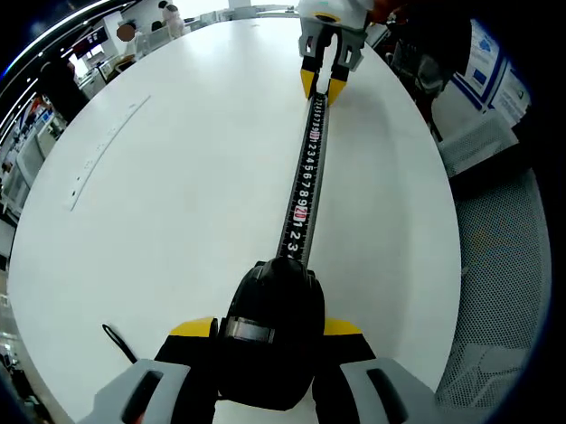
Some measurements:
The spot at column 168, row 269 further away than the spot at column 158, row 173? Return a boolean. false
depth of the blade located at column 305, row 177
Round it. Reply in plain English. The distance from the camera to the blade located at column 305, row 177 comes out to 19 centimetres.
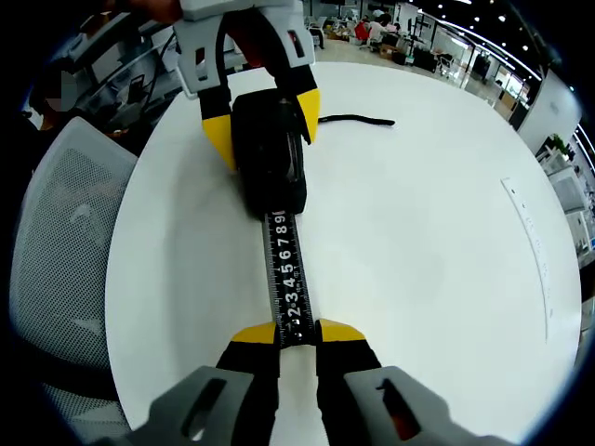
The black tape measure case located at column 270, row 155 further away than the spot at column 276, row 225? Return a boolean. false
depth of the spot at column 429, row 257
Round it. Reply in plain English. The distance from the camera to the spot at column 429, row 257 comes out to 14 centimetres.
